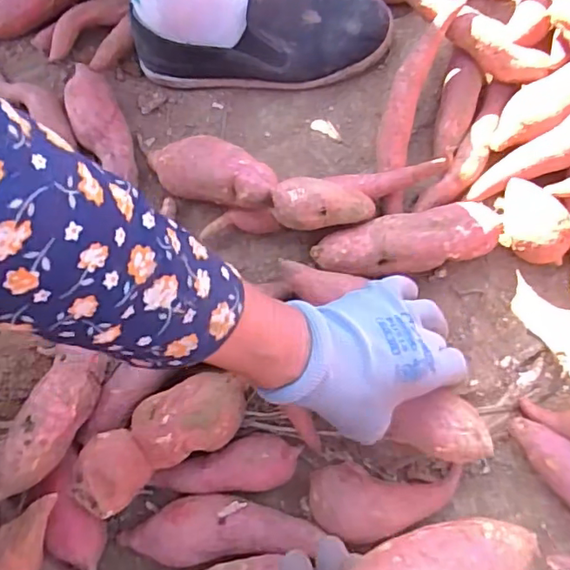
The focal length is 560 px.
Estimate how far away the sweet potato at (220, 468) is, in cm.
39.1
